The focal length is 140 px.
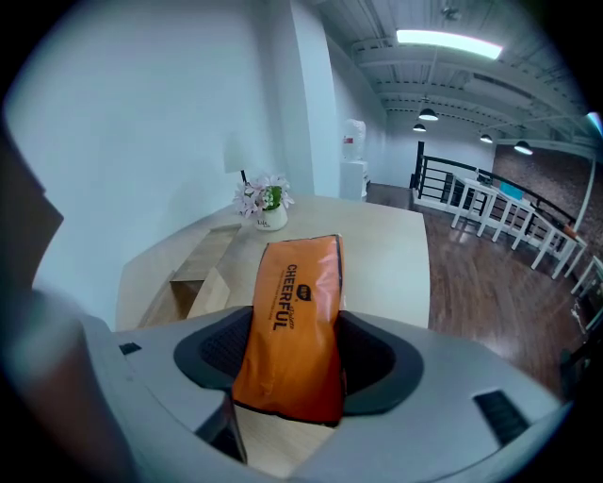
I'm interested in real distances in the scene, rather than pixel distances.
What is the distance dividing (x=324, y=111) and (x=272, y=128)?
46.9 centimetres

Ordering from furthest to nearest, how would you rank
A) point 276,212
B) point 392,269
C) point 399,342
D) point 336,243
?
point 276,212 > point 392,269 > point 336,243 > point 399,342

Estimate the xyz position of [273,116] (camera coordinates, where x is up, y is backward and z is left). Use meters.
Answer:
(0.947, -0.869, 0.202)

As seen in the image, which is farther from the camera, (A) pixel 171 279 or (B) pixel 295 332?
(A) pixel 171 279

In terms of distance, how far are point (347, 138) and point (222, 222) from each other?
1542 millimetres

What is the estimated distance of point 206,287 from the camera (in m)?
0.218

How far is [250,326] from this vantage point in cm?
8.7

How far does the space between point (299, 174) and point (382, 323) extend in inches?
47.81

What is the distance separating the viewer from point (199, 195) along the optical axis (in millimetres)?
682

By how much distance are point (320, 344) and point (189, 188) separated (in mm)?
892

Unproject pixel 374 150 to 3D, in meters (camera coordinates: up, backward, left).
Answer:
(2.349, -3.081, -1.926)

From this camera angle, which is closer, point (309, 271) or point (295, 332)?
point (295, 332)

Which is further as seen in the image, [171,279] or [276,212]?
[276,212]

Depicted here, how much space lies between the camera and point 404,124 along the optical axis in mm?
2648

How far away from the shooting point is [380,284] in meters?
0.267

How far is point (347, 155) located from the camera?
4.750ft

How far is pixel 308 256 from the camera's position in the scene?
0.359 feet

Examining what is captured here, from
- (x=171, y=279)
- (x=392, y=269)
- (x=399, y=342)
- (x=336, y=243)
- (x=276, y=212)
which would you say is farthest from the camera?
(x=276, y=212)

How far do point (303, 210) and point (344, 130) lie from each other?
4.484 feet

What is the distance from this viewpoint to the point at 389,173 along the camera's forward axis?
3.614 metres

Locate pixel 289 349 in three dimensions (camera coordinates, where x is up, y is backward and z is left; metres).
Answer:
(-0.063, -0.071, 0.006)

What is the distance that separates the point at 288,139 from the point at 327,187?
21.66 inches

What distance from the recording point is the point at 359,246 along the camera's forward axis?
37.4 centimetres
